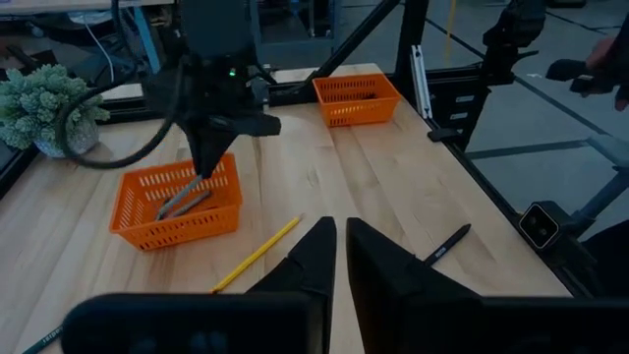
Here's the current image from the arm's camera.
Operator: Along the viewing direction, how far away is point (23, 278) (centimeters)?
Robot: approximately 37.5cm
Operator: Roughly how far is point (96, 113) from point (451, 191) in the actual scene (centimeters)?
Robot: approximately 60.4cm
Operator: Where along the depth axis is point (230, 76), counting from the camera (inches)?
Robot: approximately 13.5in
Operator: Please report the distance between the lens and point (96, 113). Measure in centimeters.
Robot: approximately 54.2cm
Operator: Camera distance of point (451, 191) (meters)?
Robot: approximately 0.491m
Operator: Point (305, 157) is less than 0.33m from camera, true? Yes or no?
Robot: no
